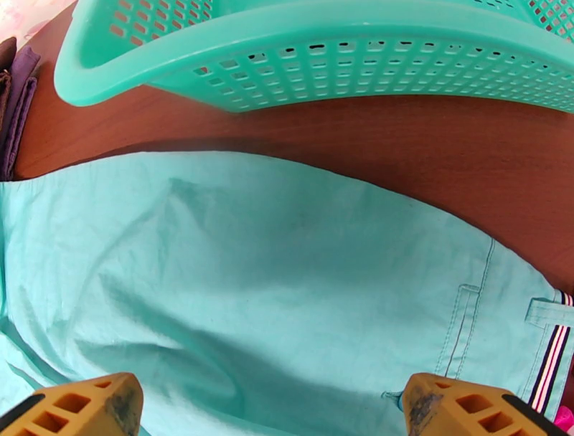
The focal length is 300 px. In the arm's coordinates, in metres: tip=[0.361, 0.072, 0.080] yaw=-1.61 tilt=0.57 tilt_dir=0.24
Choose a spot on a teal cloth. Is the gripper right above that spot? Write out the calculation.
Teal cloth: at (273, 295)
Spot straight below the gripper: (306, 341)
Gap right in the picture ≈ -0.017 m
Gap up in the picture ≈ 0.024 m
Picture right, in the arm's axes = (cos(yaw), sin(yaw)) = (cos(-1.61), sin(-1.61)) = (-0.039, -0.999)
Picture up, in the arm's axes = (-sin(yaw), cos(yaw)) = (0.999, -0.039)
Move = gap right · picture right + gap up · picture up = -0.017 · (-0.039, -0.999) + 0.024 · (0.999, -0.039) = (0.025, 0.016) m
Goal = tip + move = (0.361, 0.072) + (0.025, 0.016) = (0.386, 0.088) m
Distance to move = √(0.025² + 0.016²) = 0.030 m
Lined up (within 0.02 m)? 0.030 ≥ 0.02, so no
